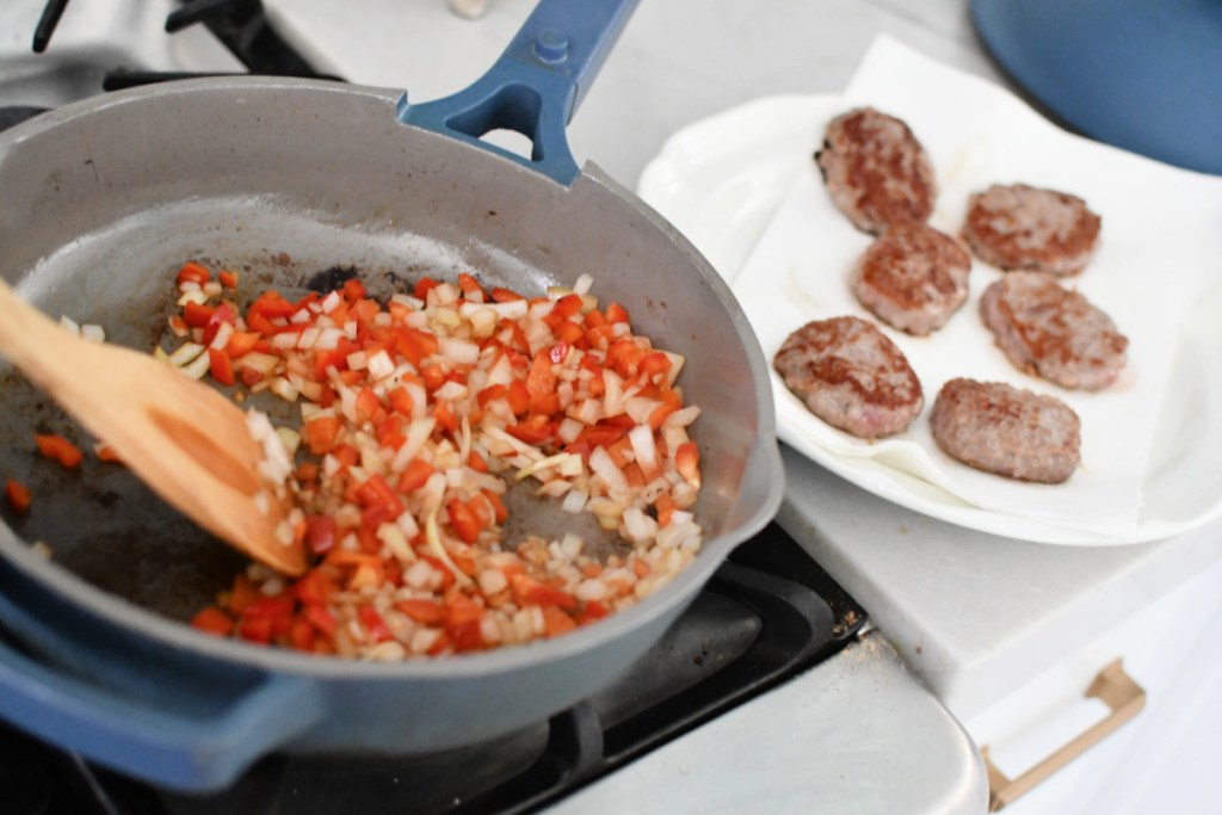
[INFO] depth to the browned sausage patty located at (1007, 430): 67.1 cm
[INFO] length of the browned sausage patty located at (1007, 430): 6.2 cm
